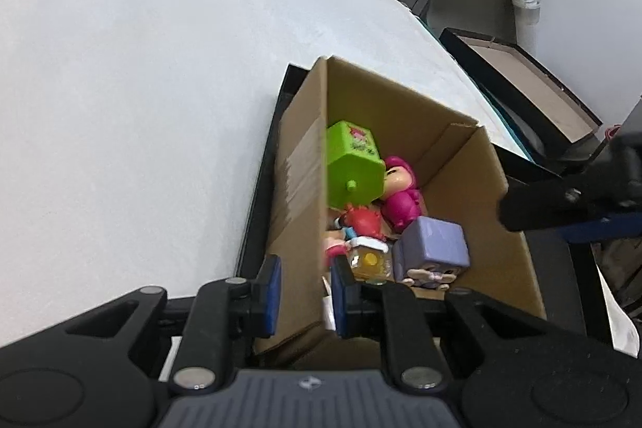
Query: what move in the camera's directions, left/right, up/down and forward/back, gets the lilac cube-shaped toy near column 432, row 251 to where the brown cardboard box near column 453, row 159 is?
1: left: 4.1 centimetres, up: 6.7 centimetres, forward: 7.0 centimetres
2: right: 4.1 centimetres, up: 6.7 centimetres, forward: 7.0 centimetres
3: right: 4.1 centimetres, down: 6.7 centimetres, forward: 7.0 centimetres
4: left: 4.1 centimetres, down: 6.7 centimetres, forward: 7.0 centimetres
Result: 2
Query: Which way must the green block toy near column 354, row 164 move to reach the brown cardboard box near column 453, row 159, left or right?
1: left
2: right
Result: 2
Query: Is the magenta figurine narrow enough for gripper fingers that max out at 7.2 centimetres?
1: Yes
2: No
Result: 1
